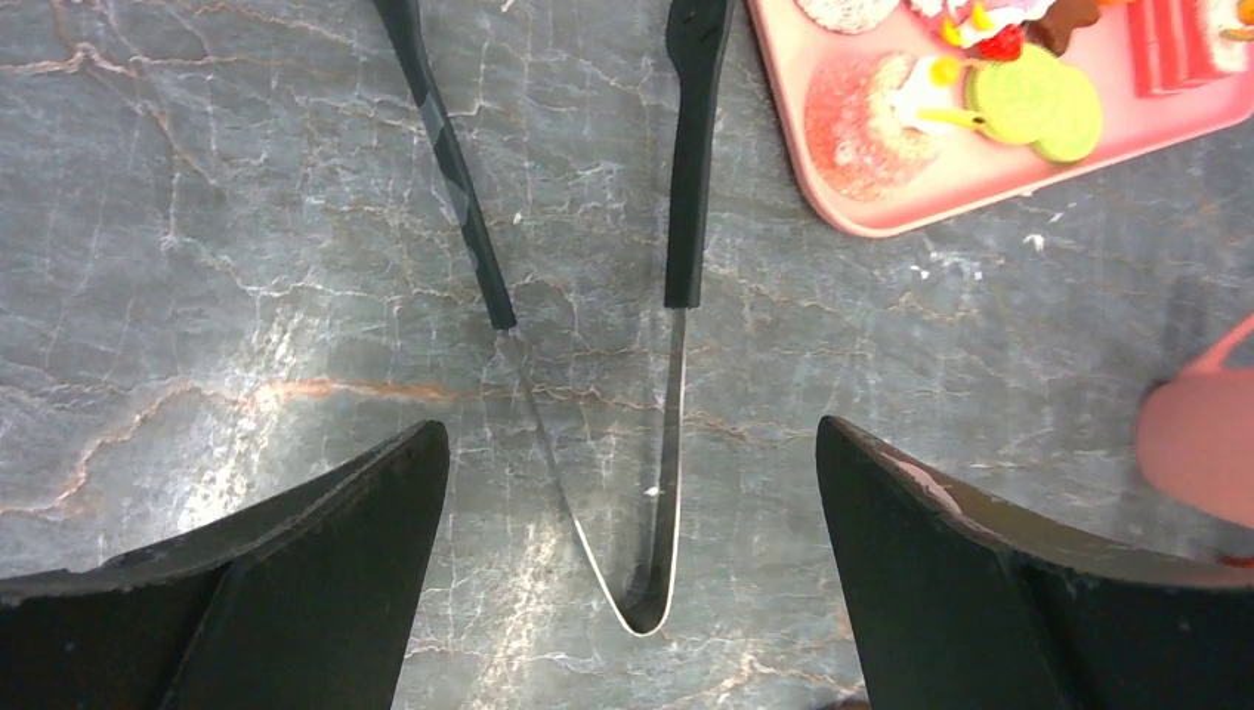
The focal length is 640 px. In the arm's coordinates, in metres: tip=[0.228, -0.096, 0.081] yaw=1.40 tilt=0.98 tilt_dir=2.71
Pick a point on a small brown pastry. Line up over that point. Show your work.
Small brown pastry: pixel (1043, 33)
Spot straight below the gripper: (553, 421)
Offset right in the image ≈ 0.221 m
Offset up in the image ≈ 0.170 m
Image right, in the arm's axes = (cos(yaw), sin(yaw)) = (cos(1.40), sin(1.40)) = (0.170, 0.985)
Image up, in the arm's axes = (-sin(yaw), cos(yaw)) = (-0.985, 0.170)
Move = offset right * image right + offset up * image up = 0.221 * (0.170, 0.985) + 0.170 * (-0.985, 0.170) = (-0.130, 0.247) m
Goal = tip + move = (0.228, -0.096) + (-0.130, 0.247) = (0.098, 0.151) m
Distance to move = sqrt((-0.130)^2 + 0.247^2) = 0.279 m
Lined up to begin with (within 0.02 m)? 0.279 >= 0.02, so no
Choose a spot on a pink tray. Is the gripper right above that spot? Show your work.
Pink tray: pixel (981, 173)
Spot straight below the gripper: (553, 421)
Offset right in the image ≈ 0.192 m
Offset up in the image ≈ 0.105 m
Image right, in the arm's axes = (cos(yaw), sin(yaw)) = (cos(1.40), sin(1.40)) = (0.170, 0.985)
Image up, in the arm's axes = (-sin(yaw), cos(yaw)) = (-0.985, 0.170)
Move = offset right * image right + offset up * image up = 0.192 * (0.170, 0.985) + 0.105 * (-0.985, 0.170) = (-0.071, 0.207) m
Goal = tip + move = (0.228, -0.096) + (-0.071, 0.207) = (0.157, 0.111) m
Distance to move = sqrt((-0.071)^2 + 0.207^2) = 0.219 m
Lined up (within 0.02 m)? 0.219 >= 0.02, so no
